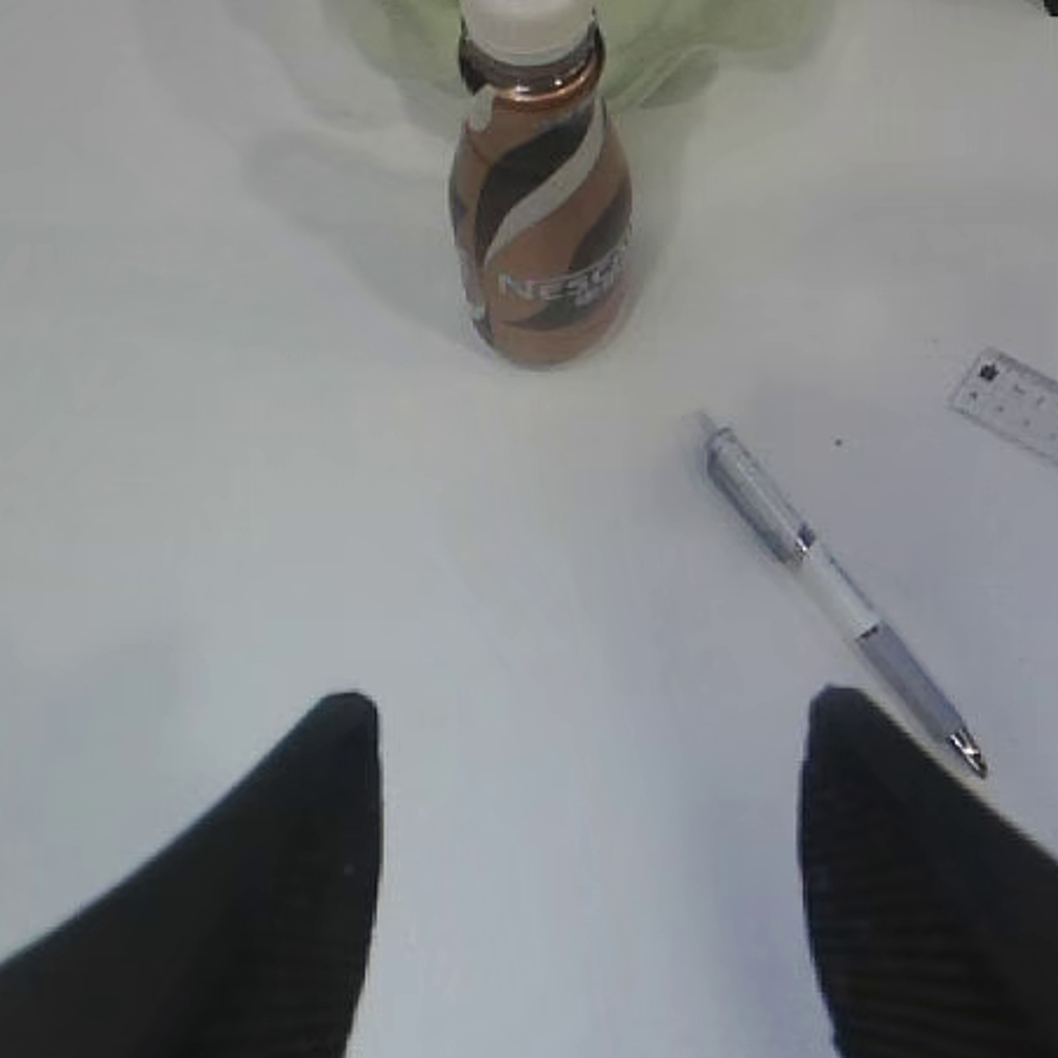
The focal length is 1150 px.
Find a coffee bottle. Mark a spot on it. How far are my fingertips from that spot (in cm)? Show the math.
Where the fingertips would meet: at (593, 773), depth: about 12.0 cm
Coffee bottle: at (537, 169), depth: about 31.4 cm
Forward = object depth - fingertip depth = 31.4 - 12.0 = 19.4 cm
Right of the fingertips: about -1.2 cm
Down from the fingertips: about -11.4 cm
Straight-line distance = sqrt(forward^2 + right^2 + down^2) = sqrt(19.4^2 + (-1.2)^2 + (-11.4)^2) = 22.5 cm
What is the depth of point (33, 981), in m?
0.070
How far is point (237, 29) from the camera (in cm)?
47.0
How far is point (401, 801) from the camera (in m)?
0.362
